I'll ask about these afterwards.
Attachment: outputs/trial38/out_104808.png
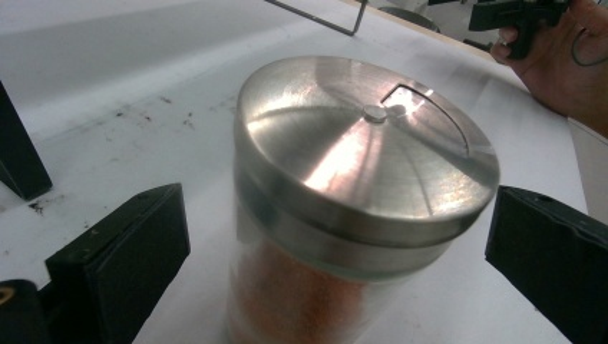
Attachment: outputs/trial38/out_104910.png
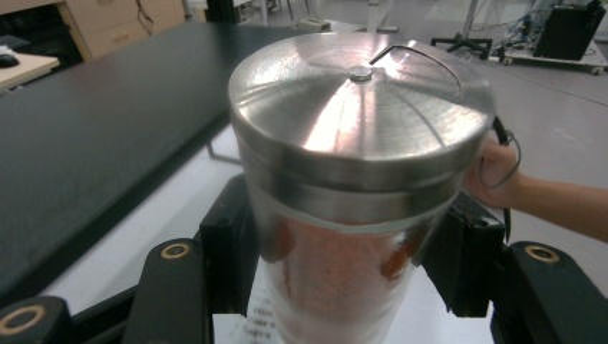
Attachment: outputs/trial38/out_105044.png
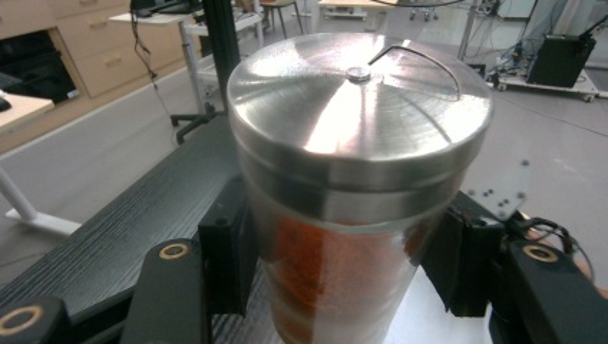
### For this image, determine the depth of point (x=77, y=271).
8.3 inches

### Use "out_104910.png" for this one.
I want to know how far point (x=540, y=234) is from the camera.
41.9 inches

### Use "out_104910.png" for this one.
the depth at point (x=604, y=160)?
59.2 inches

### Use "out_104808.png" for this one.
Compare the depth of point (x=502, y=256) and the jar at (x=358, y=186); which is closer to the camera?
the jar at (x=358, y=186)

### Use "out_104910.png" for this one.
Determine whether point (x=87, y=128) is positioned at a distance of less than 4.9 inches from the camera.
nope

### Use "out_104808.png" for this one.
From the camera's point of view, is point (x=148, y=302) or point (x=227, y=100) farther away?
point (x=227, y=100)

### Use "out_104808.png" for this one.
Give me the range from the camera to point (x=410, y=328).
5.3 inches

